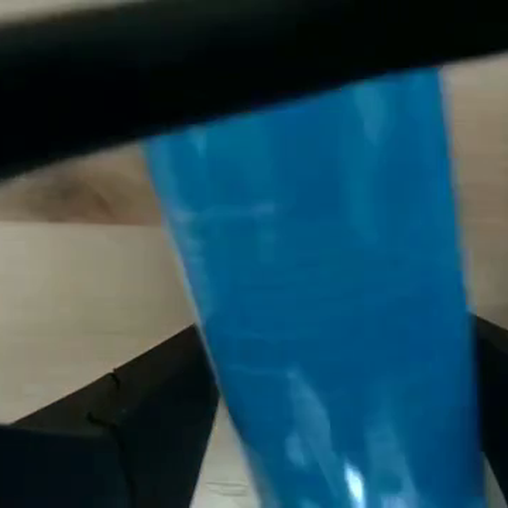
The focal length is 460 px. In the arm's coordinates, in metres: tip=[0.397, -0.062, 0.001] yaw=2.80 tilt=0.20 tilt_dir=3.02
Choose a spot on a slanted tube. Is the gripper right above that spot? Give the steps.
Slanted tube: at (326, 311)
Spot straight below the gripper: (341, 338)
Offset right in the picture ≈ -0.012 m
Offset up in the picture ≈ 0.022 m
Picture right, in the arm's axes = (cos(yaw), sin(yaw)) = (cos(2.80), sin(2.80)) = (-0.942, 0.335)
Picture up, in the arm's axes = (-sin(yaw), cos(yaw)) = (-0.335, -0.942)
Move = offset right × picture right + offset up × picture up = -0.012 × (-0.942, 0.335) + 0.022 × (-0.335, -0.942) = (0.004, -0.025) m
New position = tip + move = (0.397, -0.062) + (0.004, -0.025) = (0.401, -0.087) m
Distance to move = √(0.004² + (-0.025)²) = 0.025 m
Lined up (within 0.02 m)? 0.025 ≥ 0.02, so no
